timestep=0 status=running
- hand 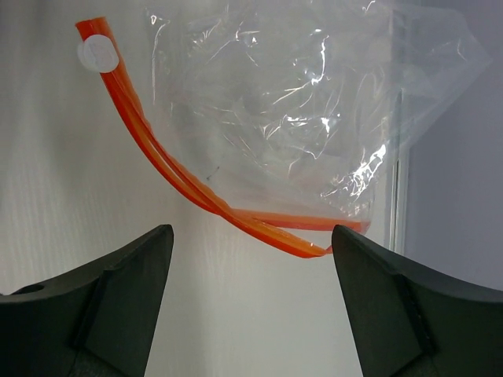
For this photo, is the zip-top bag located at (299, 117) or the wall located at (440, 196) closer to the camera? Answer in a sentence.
It's the zip-top bag.
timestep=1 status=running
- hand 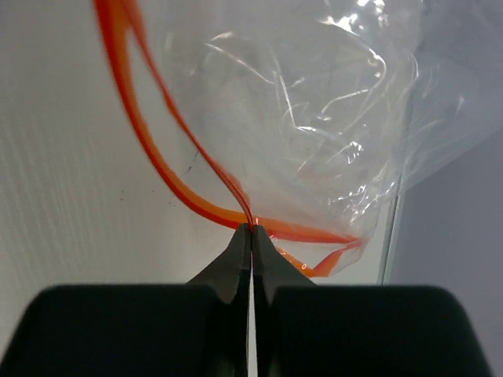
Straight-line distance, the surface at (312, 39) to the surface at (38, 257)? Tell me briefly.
About 0.189 m.
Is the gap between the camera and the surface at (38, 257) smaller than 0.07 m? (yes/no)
No.
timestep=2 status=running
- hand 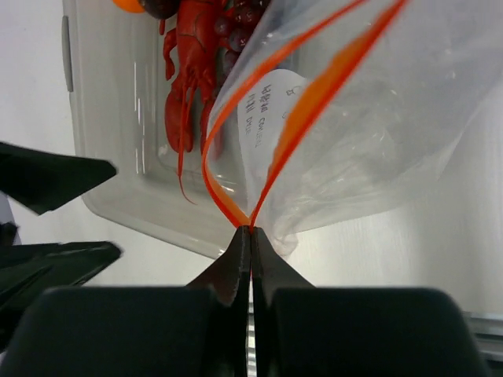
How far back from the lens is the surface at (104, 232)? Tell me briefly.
Depth: 0.585 m.
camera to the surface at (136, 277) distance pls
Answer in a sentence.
Its depth is about 0.570 m.
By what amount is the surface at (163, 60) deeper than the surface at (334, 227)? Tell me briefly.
About 0.058 m further away.
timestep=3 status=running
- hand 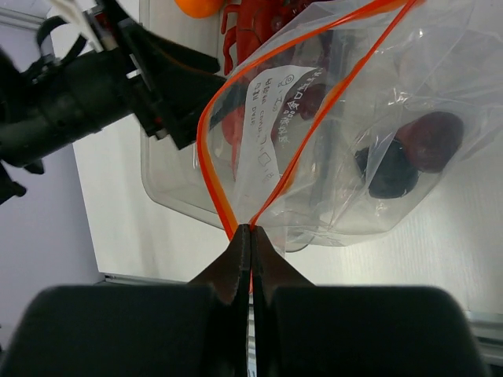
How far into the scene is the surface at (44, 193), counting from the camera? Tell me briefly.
About 0.800 m from the camera.
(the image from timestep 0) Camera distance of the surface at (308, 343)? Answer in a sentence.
It's 0.302 m away.
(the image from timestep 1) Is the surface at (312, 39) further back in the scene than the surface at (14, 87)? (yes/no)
Yes.
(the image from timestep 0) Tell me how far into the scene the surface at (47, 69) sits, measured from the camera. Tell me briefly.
Roughly 0.184 m.
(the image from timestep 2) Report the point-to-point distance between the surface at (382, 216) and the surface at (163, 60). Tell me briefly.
About 0.354 m apart.
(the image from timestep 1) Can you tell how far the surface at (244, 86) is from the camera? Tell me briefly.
Somewhere near 0.170 m.
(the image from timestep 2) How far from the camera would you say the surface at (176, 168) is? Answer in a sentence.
Its depth is about 0.463 m.
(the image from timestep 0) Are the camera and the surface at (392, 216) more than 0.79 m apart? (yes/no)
No.
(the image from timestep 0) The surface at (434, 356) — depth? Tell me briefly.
Roughly 0.066 m.
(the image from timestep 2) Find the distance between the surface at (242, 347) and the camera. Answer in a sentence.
It's roughly 0.063 m from the lens.
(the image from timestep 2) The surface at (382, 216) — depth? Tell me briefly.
Approximately 0.342 m.
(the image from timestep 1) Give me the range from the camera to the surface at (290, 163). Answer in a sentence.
I'd estimate 0.204 m.
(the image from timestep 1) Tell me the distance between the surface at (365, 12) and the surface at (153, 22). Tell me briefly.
Best guess: 0.138 m.
